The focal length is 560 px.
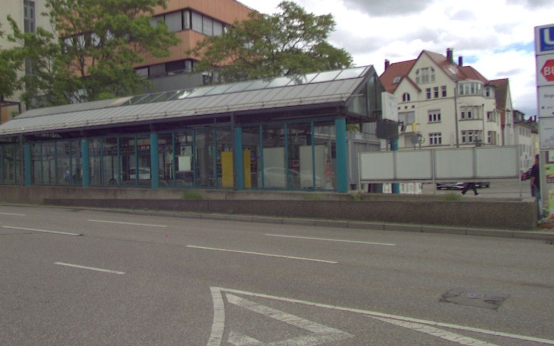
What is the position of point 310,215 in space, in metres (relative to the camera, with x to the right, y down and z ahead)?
(0.89, 1.17, 16.50)

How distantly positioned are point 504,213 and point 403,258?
5.44m

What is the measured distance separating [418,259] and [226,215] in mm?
8539

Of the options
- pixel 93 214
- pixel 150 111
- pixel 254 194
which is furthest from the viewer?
pixel 150 111

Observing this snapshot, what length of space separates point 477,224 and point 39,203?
16084 millimetres

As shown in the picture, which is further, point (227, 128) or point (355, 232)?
point (227, 128)

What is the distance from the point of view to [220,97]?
21.5m

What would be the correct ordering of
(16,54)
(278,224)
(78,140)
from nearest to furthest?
(278,224), (78,140), (16,54)

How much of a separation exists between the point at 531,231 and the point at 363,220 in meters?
3.77

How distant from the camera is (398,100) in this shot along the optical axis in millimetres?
21393

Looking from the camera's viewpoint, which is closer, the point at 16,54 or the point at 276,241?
the point at 276,241

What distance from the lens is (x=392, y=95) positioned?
20700mm

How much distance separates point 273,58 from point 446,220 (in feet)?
58.4

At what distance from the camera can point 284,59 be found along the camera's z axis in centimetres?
2761

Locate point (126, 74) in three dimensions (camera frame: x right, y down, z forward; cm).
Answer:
(-907, -579, 3295)

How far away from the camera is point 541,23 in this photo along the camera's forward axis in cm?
1515

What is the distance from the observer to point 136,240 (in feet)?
34.3

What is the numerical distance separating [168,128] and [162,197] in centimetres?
451

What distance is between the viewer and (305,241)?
11.5 metres

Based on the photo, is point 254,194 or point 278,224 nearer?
point 278,224

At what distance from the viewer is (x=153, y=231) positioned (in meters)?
12.2

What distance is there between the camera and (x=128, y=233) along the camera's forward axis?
457 inches

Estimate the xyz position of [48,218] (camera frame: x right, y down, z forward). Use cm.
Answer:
(-637, 126, 1484)
